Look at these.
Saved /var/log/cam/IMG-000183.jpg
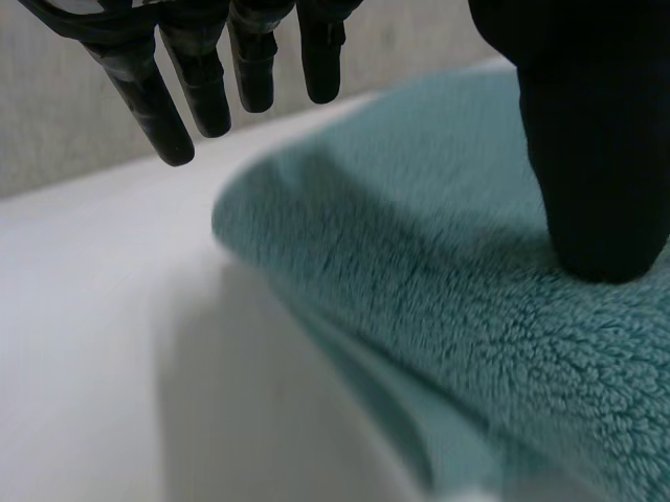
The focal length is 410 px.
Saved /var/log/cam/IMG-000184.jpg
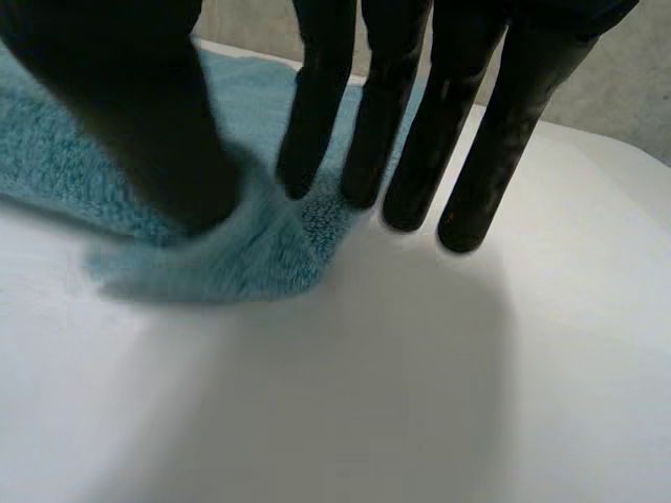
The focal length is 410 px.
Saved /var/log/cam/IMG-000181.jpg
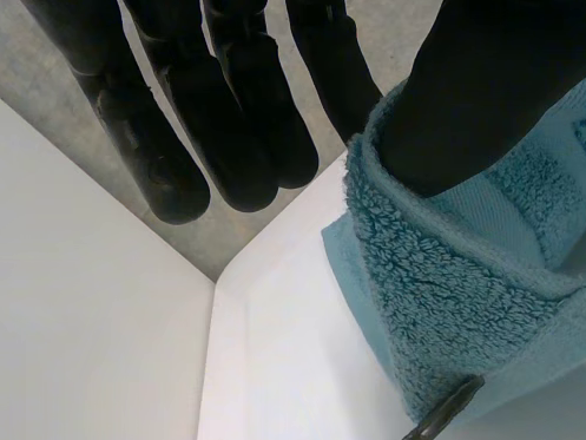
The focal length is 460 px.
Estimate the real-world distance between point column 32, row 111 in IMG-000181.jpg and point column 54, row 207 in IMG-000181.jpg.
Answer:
0.19 m
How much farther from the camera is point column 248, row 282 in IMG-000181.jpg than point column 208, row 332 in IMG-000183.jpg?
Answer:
0.27 m
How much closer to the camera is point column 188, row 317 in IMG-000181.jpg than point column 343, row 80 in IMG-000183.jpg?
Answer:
0.10 m
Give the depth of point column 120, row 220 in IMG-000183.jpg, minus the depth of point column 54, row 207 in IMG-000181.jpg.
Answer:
-0.09 m
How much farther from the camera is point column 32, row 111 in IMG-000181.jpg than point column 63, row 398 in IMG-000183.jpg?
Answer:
0.35 m
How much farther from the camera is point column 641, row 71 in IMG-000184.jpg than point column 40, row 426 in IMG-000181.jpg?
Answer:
0.26 m
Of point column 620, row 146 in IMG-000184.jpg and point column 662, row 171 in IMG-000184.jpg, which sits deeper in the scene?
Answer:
point column 620, row 146 in IMG-000184.jpg
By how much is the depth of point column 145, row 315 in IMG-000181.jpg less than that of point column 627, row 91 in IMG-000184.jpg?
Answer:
0.09 m
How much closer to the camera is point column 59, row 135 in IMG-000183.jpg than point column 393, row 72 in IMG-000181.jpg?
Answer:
0.11 m
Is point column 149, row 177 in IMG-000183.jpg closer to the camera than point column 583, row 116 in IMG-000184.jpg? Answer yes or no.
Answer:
yes
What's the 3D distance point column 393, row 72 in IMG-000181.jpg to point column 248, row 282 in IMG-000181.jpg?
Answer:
0.35 m
